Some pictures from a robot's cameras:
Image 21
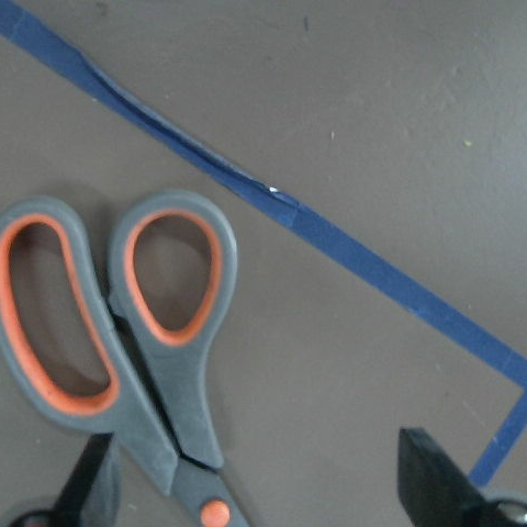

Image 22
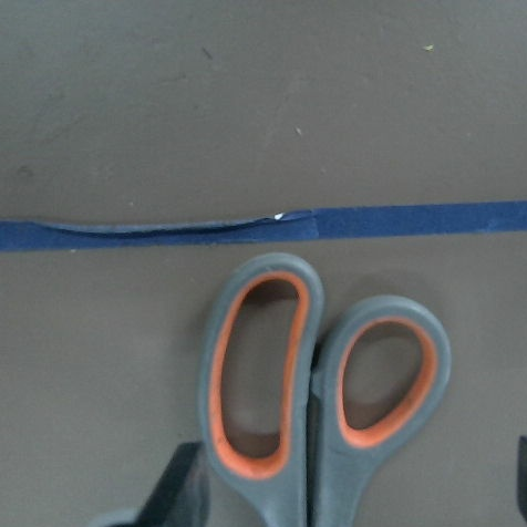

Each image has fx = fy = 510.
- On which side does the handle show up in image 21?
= left
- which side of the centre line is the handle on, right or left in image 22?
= right
